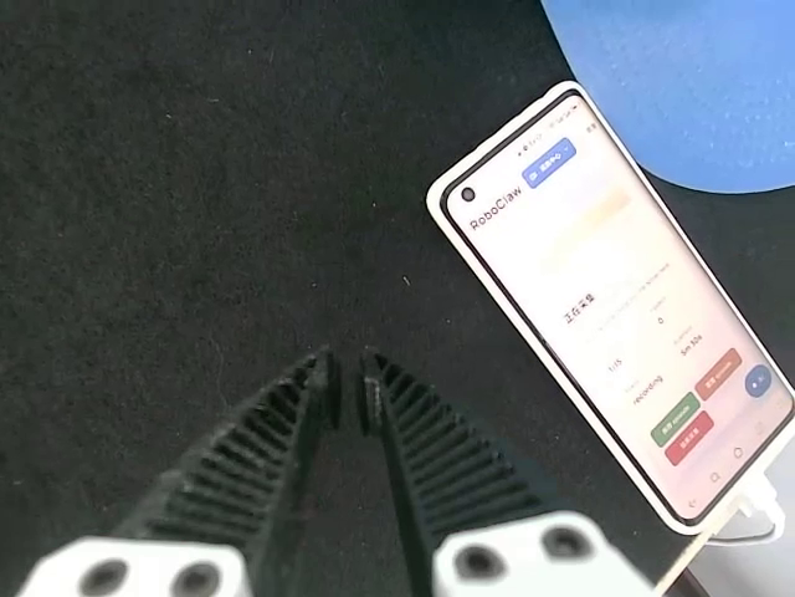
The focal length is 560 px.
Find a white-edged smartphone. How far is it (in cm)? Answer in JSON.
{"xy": [609, 312], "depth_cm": 20.9}
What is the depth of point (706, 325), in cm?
21.9
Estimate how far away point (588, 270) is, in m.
0.21
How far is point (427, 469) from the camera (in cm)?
9.8
